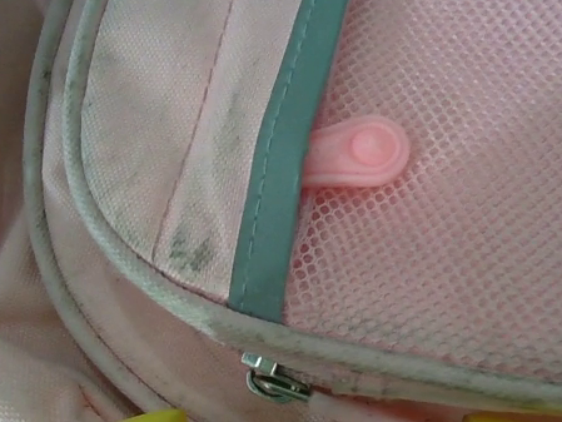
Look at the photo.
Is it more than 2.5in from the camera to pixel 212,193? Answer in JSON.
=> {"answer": true}
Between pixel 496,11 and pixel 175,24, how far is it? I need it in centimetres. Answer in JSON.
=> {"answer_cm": 6.7}
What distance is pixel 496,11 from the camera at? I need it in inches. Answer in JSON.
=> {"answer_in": 3.5}
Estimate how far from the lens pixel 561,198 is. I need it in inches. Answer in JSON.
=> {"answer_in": 3.0}
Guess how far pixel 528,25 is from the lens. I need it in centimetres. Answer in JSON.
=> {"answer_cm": 8.6}
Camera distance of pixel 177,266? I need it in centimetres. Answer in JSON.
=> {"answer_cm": 9.2}
